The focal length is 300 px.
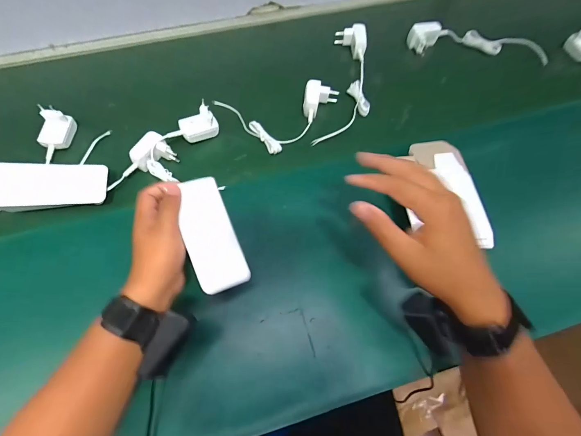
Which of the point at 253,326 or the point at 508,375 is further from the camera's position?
the point at 253,326

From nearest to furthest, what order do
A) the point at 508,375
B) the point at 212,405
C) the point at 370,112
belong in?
the point at 508,375
the point at 212,405
the point at 370,112

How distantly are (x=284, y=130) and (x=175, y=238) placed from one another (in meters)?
0.486

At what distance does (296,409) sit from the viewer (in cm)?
37.2

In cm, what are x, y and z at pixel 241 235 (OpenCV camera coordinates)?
(-7.2, 2.6, 44.2)

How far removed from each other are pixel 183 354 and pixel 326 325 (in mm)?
190

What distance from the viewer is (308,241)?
438 millimetres

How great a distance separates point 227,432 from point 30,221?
1.386ft

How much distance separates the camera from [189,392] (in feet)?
1.231

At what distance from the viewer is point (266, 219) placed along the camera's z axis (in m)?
0.455

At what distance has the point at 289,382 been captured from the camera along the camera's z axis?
384 millimetres

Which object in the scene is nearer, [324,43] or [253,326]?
[253,326]

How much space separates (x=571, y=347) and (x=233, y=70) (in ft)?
3.552

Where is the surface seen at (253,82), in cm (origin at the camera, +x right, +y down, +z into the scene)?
(-9.0, -32.8, 72.7)

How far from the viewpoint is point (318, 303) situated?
416 mm

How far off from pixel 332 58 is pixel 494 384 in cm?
66.2

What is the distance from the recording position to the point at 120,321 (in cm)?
30.2

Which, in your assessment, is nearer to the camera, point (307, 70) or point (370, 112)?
point (370, 112)

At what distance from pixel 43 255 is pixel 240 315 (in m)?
0.305

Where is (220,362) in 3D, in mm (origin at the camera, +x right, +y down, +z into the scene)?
(-93, 189, 394)

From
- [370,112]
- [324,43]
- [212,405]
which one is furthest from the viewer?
[324,43]

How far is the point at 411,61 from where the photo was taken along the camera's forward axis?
2.110 ft

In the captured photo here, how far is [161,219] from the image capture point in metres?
0.344
